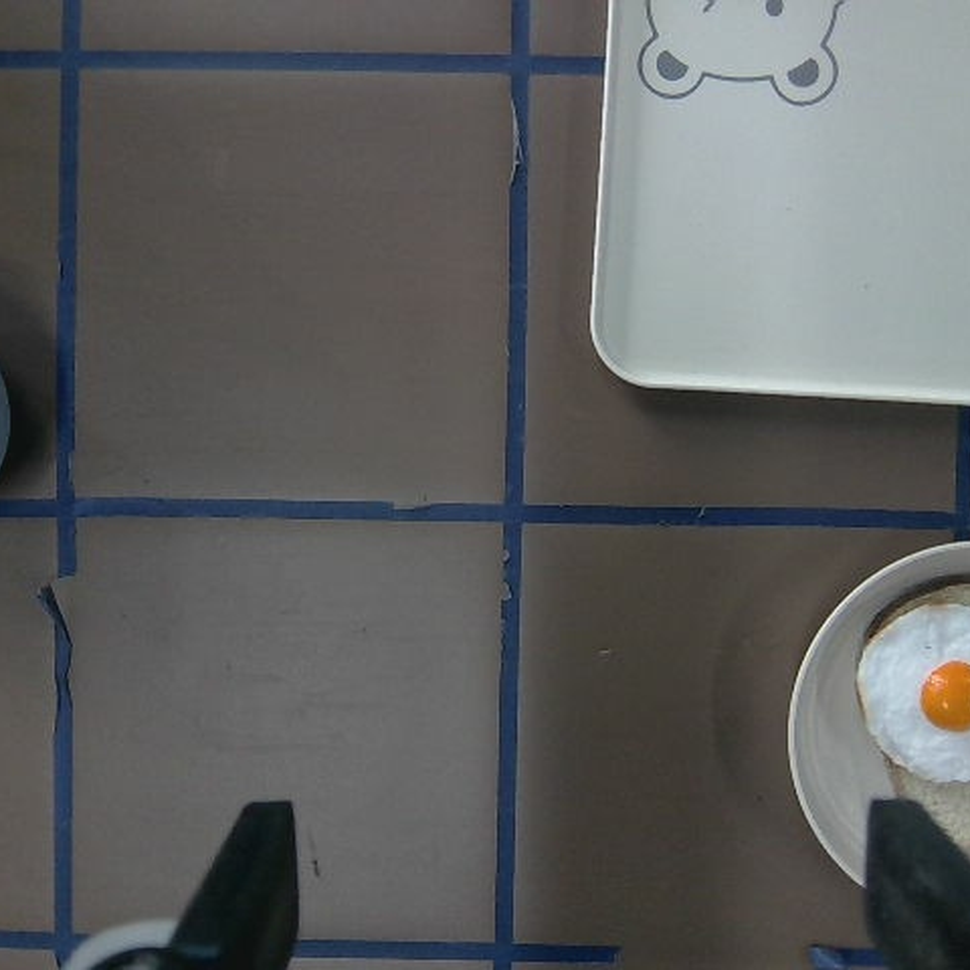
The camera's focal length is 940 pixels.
Question for the scene: gripper goes 500 mm ahead in its facing direction — is the fried egg seen at (946, 671) still beyond it?
=> nope
Relative to the gripper, how far over to the left or right is the fried egg seen at (946, 671)?
=> right by 210 mm
